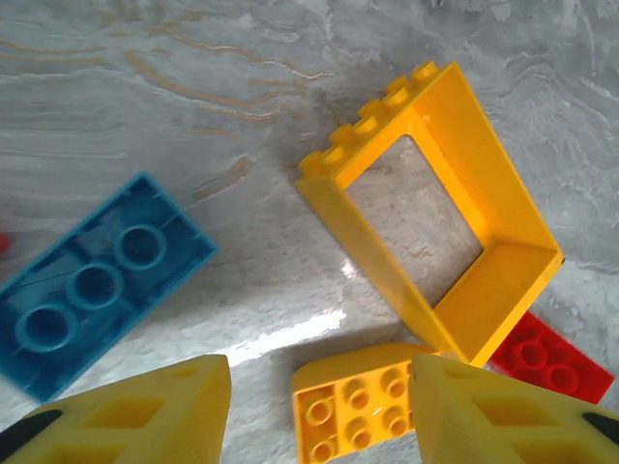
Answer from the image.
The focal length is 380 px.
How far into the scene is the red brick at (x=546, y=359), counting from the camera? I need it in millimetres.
180 mm
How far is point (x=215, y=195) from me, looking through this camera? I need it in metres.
0.135 m
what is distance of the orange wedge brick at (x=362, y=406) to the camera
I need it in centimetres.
13.9 cm
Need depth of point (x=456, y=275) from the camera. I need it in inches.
7.0 in
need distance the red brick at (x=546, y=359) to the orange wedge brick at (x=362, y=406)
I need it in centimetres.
10.2 cm
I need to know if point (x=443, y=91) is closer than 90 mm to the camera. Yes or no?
no
